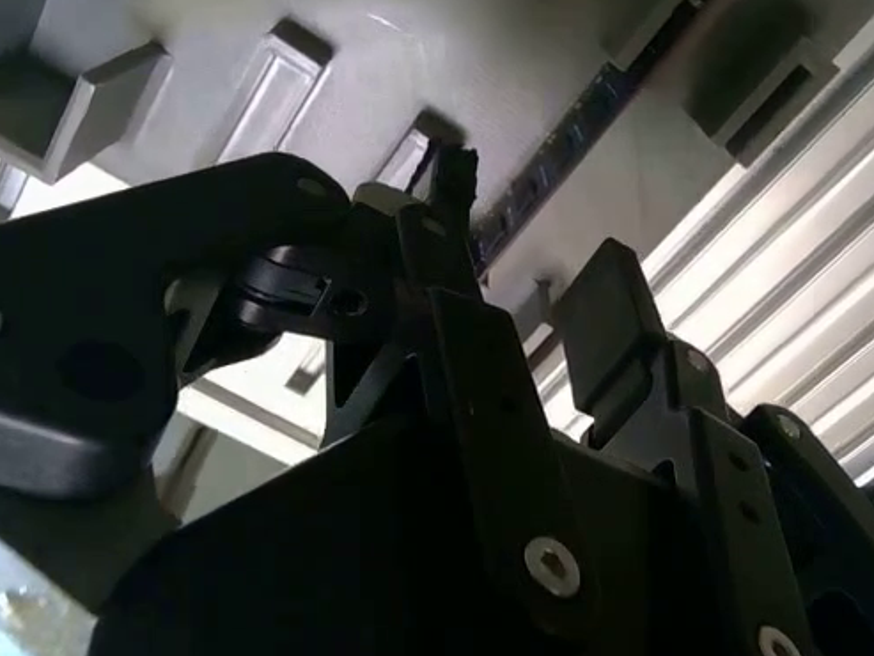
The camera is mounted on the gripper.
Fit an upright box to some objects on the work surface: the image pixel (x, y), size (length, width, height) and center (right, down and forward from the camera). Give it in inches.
- gray rectangular block: [777, 75]; [1.4, 0.7, 0.9]; [3.5, -2.6, 7.3] in

